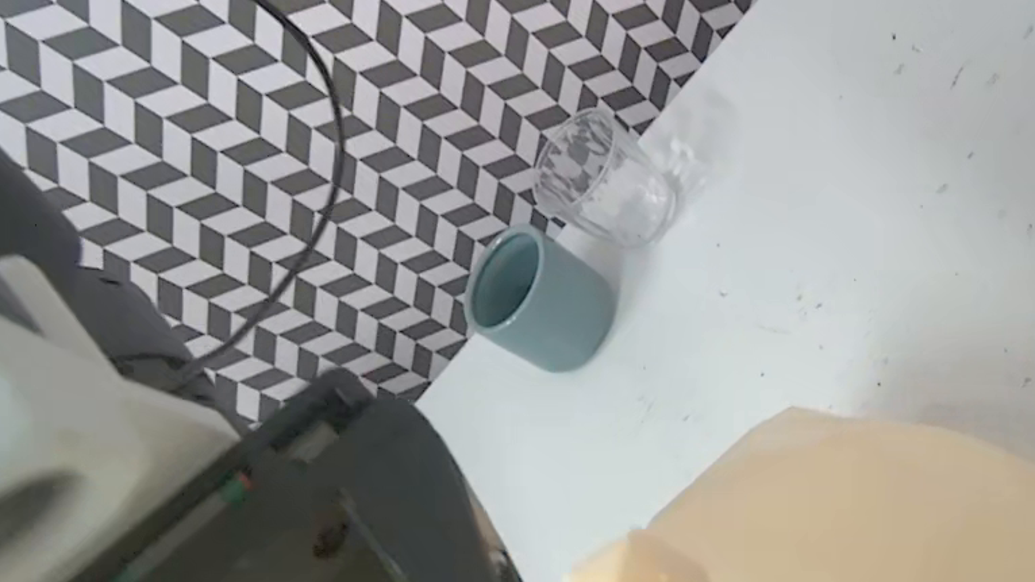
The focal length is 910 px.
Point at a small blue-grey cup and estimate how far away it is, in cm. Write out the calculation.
Pixel: (542, 304)
Edge pixels: (475, 264), (606, 334)
Size in the image = sqrt((606 - 475)**2 + (334 - 264)**2) = 149 px
True size ~ 10.2 cm
Depth = focal length * true size / size in the image = 910 * 10.2 / 149 = 62.3 cm
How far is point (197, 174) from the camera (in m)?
0.642
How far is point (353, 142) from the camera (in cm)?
67.4
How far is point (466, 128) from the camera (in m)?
0.696
